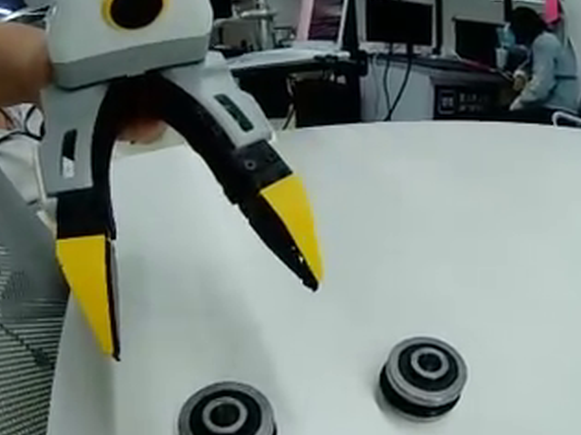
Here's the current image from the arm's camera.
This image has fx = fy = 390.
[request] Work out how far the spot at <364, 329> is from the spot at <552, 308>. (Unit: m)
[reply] ~0.148 metres
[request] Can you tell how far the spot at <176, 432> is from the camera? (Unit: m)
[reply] ~0.156 metres
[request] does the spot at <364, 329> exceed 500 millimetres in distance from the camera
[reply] Nope
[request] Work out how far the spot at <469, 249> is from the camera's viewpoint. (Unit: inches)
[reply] ~11.8 inches
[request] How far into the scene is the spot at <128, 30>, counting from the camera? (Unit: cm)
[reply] ~14.5 centimetres
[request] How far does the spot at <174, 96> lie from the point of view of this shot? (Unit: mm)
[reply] ~179 millimetres
